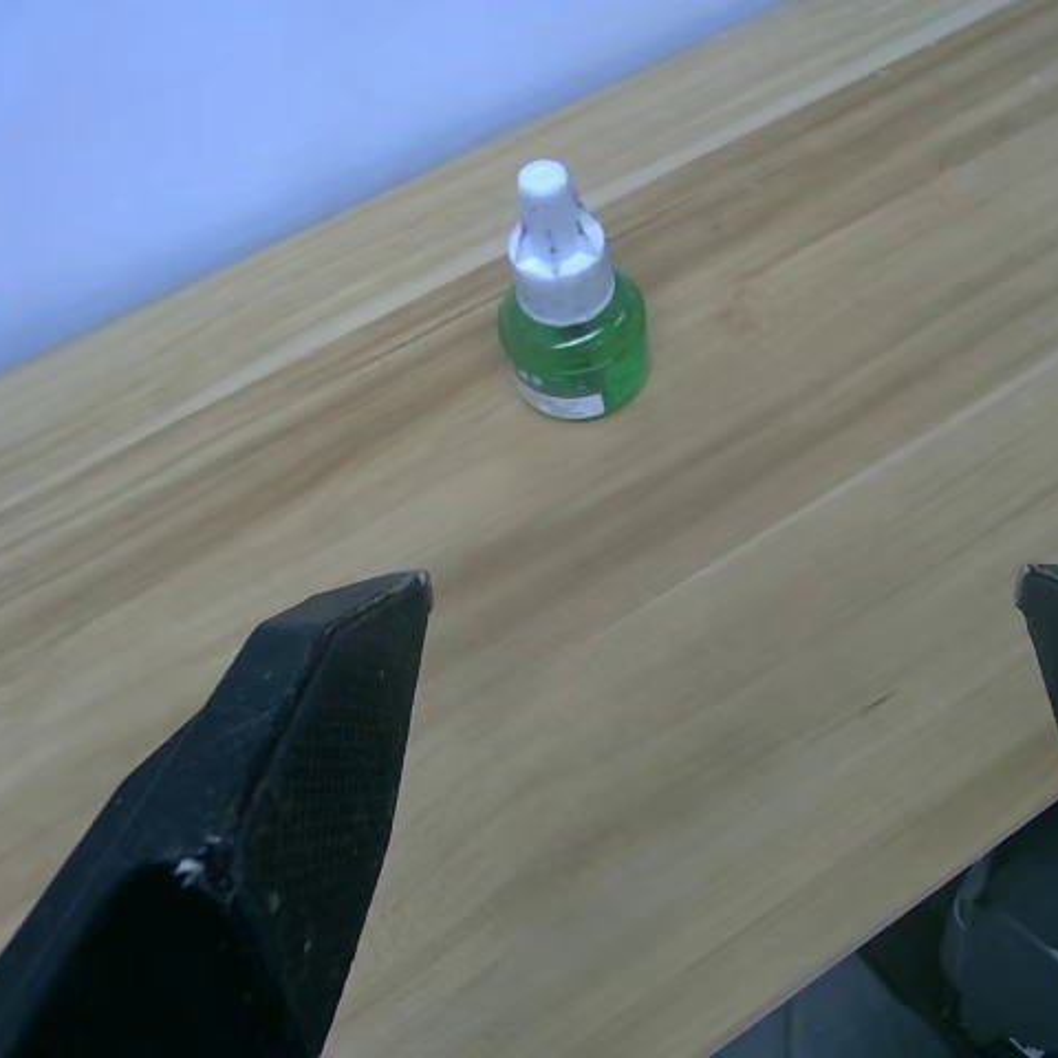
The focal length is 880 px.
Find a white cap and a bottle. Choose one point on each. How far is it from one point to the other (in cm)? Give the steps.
White cap: pixel (560, 265), depth ≈ 24.0 cm
Bottle: pixel (571, 314), depth ≈ 25.4 cm
Difference across the image ≈ 1.0 cm
Depth difference = 25.4 - 24.0 = 1.4 cm
Straight-line distance = √(difference across the image² + depth difference²) = √(1.0² + 1.4²) = 1.7 cm
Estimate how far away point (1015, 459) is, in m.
0.273
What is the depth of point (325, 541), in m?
0.275
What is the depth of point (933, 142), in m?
0.332
